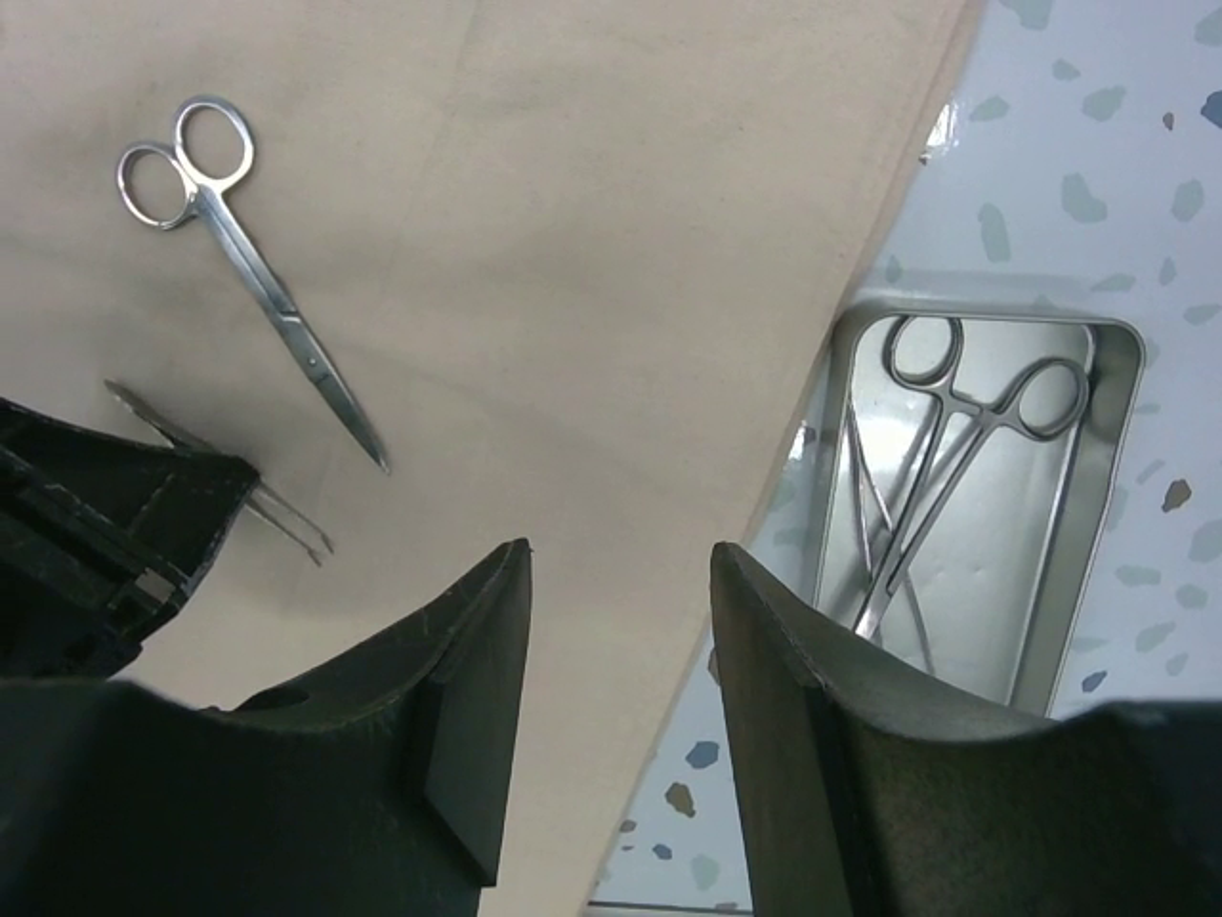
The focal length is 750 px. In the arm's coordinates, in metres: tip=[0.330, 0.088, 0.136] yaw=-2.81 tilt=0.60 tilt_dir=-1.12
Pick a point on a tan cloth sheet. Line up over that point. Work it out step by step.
Tan cloth sheet: at (569, 230)
Spot straight below the gripper: (652, 427)
Gap right in the image ≈ -0.027 m
Gap up in the image ≈ 0.066 m
Image right, in the arm's axes = (cos(yaw), sin(yaw)) = (cos(-2.81), sin(-2.81)) = (-0.946, -0.326)
Image up, in the arm's axes = (-sin(yaw), cos(yaw)) = (0.326, -0.946)
Move = gap right × image right + gap up × image up = -0.027 × (-0.946, -0.326) + 0.066 × (0.326, -0.946) = (0.047, -0.054) m
Target = tip + move = (0.330, 0.088) + (0.047, -0.054) = (0.377, 0.034) m
Length of the move = √(0.047² + (-0.054)²) = 0.072 m
Lined up before moving (within 0.02 m)? 0.072 ≥ 0.02, so no
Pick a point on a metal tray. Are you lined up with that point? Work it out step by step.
Metal tray: at (999, 572)
Spot straight below the gripper: (652, 427)
Gap right in the image ≈ 0.128 m
Gap up in the image ≈ -0.055 m
Image right, in the arm's axes = (cos(yaw), sin(yaw)) = (cos(-2.81), sin(-2.81)) = (-0.946, -0.326)
Image up, in the arm's axes = (-sin(yaw), cos(yaw)) = (0.326, -0.946)
Move = gap right × image right + gap up × image up = 0.128 × (-0.946, -0.326) + (-0.055) × (0.326, -0.946) = (-0.139, 0.010) m
Target = tip + move = (0.330, 0.088) + (-0.139, 0.010) = (0.191, 0.098) m
Length of the move = √((-0.139)² + 0.010²) = 0.139 m
Lined up (within 0.02 m)? 0.139 ≥ 0.02, so no
